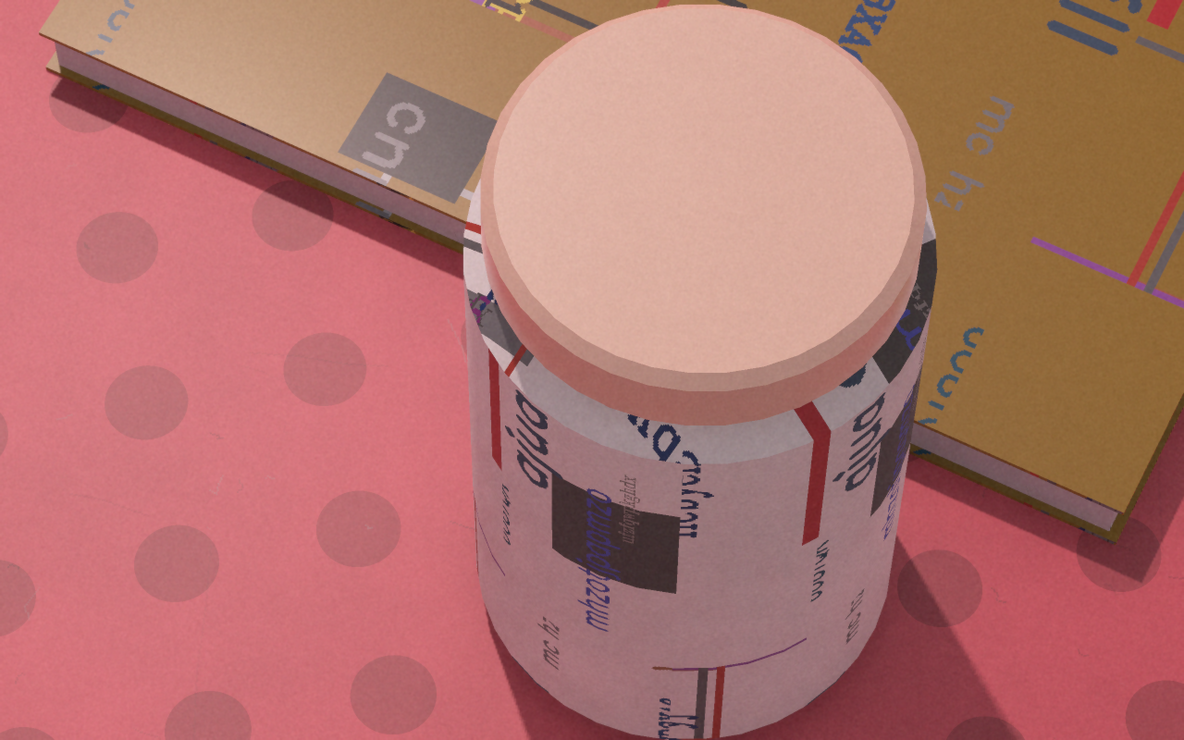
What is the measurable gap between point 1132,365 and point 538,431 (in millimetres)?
150

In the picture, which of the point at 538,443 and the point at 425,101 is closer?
the point at 538,443

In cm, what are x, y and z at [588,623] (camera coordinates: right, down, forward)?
(-0.1, 4.1, 70.7)

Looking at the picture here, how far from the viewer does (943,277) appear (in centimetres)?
77.3

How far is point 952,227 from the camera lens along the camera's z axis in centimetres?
77.8

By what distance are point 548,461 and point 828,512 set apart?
0.149 feet

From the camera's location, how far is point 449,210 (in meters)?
0.779

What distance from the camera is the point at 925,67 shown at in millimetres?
794

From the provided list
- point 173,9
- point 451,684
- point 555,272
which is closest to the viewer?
point 555,272

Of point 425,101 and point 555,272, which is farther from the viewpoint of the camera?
point 425,101

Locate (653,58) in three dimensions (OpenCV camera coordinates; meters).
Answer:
(0.009, -0.047, 0.655)

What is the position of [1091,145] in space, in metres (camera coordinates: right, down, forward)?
(0.091, -0.041, 0.786)

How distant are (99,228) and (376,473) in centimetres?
7.2

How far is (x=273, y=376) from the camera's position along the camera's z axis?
2.553ft

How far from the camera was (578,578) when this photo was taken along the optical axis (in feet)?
2.275

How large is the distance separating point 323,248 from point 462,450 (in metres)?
0.049

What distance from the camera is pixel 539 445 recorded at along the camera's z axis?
66.1 centimetres

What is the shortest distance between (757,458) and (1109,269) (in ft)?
0.486

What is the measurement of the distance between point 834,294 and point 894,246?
12 millimetres

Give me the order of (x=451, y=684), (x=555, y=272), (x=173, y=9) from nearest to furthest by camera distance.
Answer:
(x=555, y=272) → (x=451, y=684) → (x=173, y=9)

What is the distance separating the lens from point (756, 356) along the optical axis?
63.2 centimetres

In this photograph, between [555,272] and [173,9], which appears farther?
[173,9]

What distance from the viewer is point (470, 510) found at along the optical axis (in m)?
0.766
